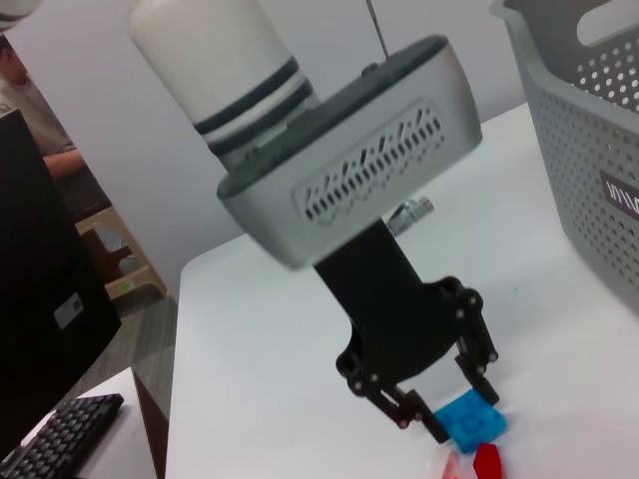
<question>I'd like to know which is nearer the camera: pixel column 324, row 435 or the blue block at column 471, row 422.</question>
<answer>The blue block at column 471, row 422 sits closer.</answer>
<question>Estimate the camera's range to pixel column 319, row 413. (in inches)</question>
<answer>17.3in from the camera.</answer>
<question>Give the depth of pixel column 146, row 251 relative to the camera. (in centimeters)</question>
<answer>Close to 82.7cm.</answer>
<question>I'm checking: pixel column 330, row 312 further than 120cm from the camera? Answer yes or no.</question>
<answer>no</answer>
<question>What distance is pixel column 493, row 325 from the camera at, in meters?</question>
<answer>Looks like 0.441m.</answer>
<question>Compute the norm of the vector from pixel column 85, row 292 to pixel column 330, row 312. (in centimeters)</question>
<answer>I'd say 48.6cm.</answer>
